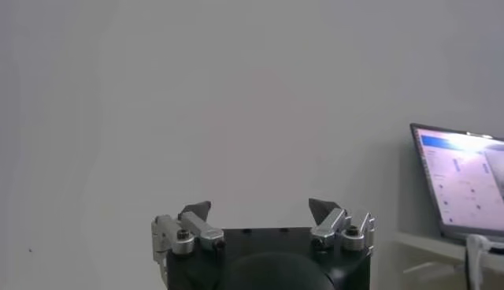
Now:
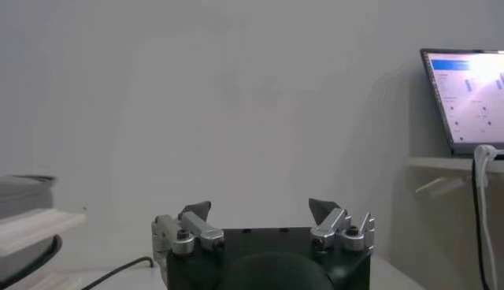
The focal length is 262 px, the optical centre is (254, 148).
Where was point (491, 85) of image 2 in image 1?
[478, 167]
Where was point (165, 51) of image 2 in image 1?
[156, 96]
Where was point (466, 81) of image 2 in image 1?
[454, 160]
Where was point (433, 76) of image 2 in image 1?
[422, 152]
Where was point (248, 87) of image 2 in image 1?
[236, 141]
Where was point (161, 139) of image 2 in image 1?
[135, 185]
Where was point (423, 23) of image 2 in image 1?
[412, 99]
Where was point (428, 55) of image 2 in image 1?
[418, 130]
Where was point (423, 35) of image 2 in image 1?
[412, 110]
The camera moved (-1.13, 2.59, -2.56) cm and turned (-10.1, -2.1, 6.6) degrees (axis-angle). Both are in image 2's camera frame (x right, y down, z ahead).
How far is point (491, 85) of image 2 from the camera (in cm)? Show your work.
In image 1: (478, 167)
Lens distortion: small
With the camera's turn undone = (478, 167) rotated by (10.1, 2.1, -6.6) degrees = (496, 93)
Disparity in y = 93 - 85 = 8 px, too small to triangulate
Estimated depth ≈ 59.4 cm
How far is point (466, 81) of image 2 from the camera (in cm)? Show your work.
In image 1: (454, 160)
Lens distortion: small
With the camera's turn undone = (454, 160) rotated by (10.1, 2.1, -6.6) degrees = (470, 89)
Disparity in y = 89 - 81 = 8 px, too small to triangulate
Estimated depth ≈ 59.1 cm
